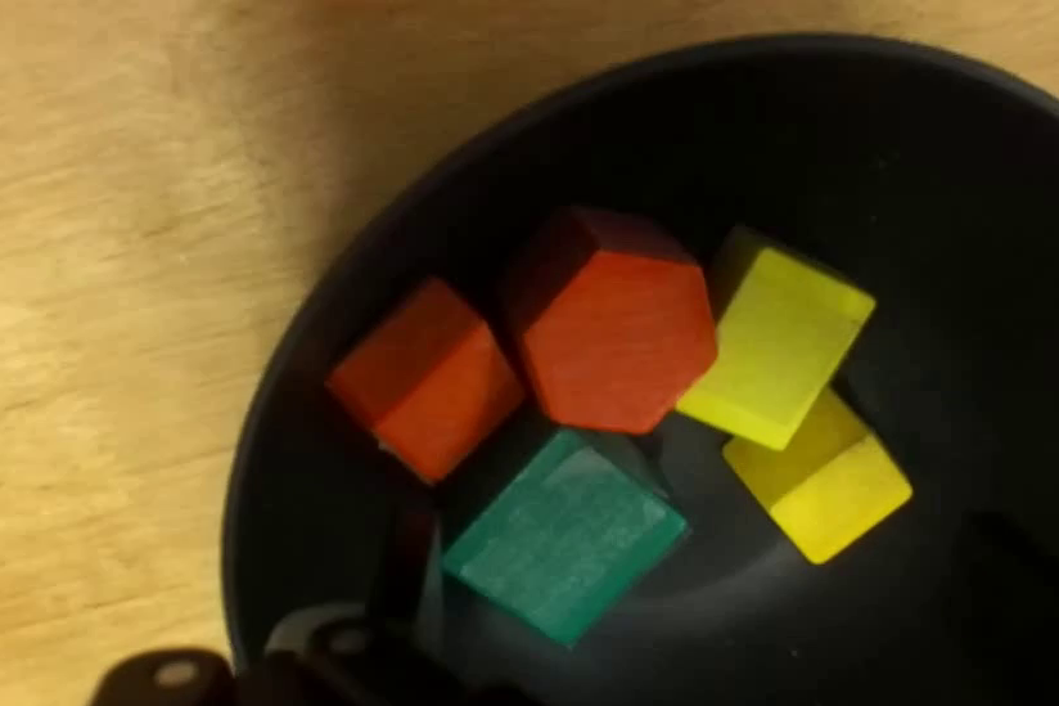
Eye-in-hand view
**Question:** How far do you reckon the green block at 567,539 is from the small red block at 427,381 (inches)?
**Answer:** Best guess: 1.8 in.

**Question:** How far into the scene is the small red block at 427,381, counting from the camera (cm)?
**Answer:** Around 16.8 cm.

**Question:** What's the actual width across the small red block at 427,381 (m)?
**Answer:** Looks like 0.029 m.

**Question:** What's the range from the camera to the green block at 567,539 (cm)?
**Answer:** Maybe 19.2 cm.

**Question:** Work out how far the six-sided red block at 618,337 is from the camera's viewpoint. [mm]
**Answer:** The camera is 171 mm from the six-sided red block at 618,337.

